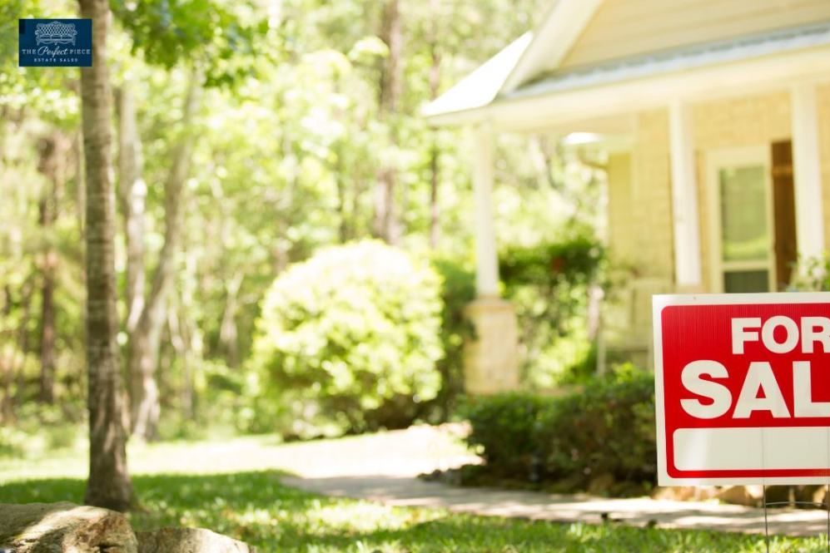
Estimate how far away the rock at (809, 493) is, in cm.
821.1
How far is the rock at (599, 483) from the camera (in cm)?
942.2
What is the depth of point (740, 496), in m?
8.44
